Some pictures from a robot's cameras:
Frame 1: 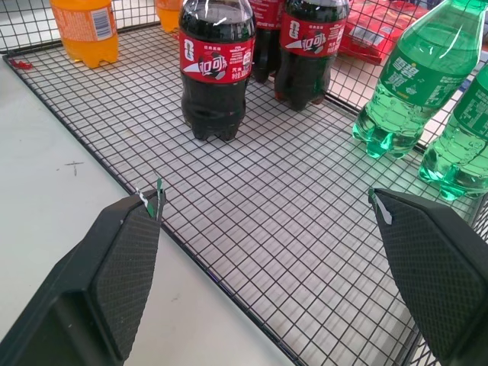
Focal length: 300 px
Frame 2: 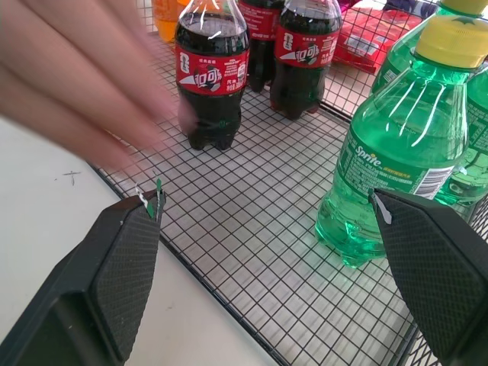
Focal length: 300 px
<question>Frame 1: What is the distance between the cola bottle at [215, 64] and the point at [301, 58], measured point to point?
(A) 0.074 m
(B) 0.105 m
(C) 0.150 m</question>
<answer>B</answer>
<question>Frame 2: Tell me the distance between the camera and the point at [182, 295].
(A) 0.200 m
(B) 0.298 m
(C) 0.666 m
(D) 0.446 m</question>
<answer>A</answer>
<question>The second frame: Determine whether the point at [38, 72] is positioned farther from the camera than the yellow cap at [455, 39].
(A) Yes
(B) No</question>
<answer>B</answer>
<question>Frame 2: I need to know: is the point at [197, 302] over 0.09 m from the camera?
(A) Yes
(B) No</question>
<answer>A</answer>
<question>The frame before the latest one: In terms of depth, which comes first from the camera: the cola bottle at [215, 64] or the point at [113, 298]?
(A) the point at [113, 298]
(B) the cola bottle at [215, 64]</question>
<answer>A</answer>
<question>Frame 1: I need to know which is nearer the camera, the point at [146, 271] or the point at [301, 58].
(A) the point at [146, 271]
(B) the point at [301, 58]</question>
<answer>A</answer>
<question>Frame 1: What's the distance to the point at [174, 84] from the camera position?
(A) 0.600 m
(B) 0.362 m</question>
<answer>B</answer>
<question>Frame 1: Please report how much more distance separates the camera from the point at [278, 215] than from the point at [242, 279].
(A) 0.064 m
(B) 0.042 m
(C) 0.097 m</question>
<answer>B</answer>
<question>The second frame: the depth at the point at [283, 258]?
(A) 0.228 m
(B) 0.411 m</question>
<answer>A</answer>
